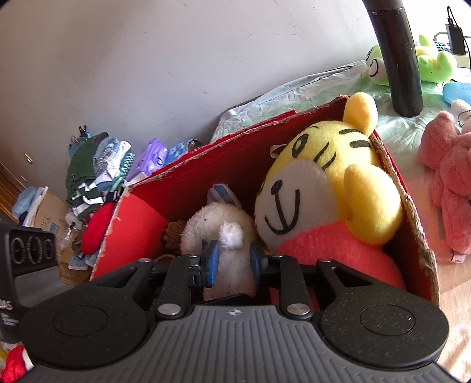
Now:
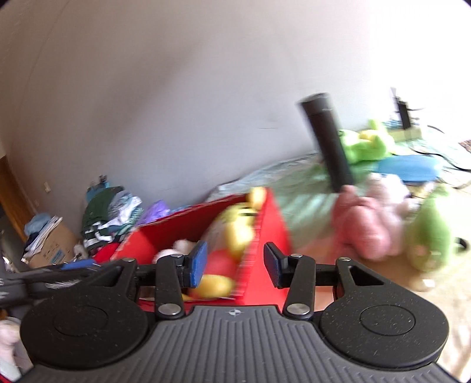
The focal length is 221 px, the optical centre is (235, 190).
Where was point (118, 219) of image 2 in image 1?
[106, 172]
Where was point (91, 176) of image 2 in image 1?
[70, 130]
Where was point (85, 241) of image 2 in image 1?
[74, 208]
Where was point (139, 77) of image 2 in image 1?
out of view
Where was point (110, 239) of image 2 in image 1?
[102, 200]
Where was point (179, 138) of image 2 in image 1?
[169, 58]
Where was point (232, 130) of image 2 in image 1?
[241, 39]
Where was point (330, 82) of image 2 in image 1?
out of view
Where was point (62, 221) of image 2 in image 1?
[48, 190]
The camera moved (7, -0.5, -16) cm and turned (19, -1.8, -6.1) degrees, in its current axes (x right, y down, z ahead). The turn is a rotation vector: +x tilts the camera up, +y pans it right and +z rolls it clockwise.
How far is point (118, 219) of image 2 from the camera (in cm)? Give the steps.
Same point in image 1: (106, 172)
Lens distortion: too large to triangulate
Depth by eye ≈ 75.7 cm
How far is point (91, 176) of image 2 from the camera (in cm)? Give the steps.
Same point in image 1: (70, 130)
Lens distortion: too large to triangulate
Depth by eye ≈ 102.1 cm
